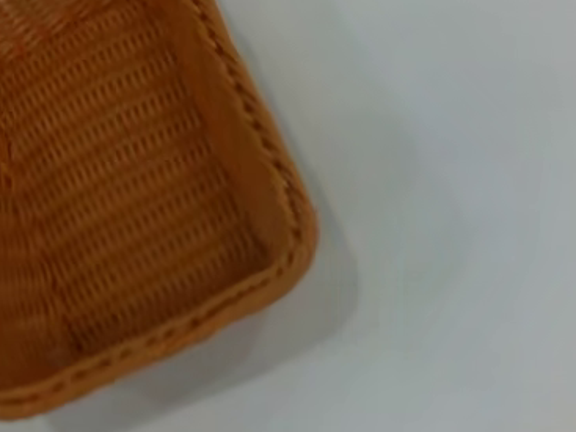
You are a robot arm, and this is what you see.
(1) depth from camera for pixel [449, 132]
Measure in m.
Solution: ~0.549 m
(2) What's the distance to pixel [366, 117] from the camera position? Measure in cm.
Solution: ~56.4 cm
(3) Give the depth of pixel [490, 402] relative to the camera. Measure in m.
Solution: ~0.489 m
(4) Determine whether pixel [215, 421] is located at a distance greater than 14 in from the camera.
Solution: yes
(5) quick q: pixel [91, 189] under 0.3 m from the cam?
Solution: no
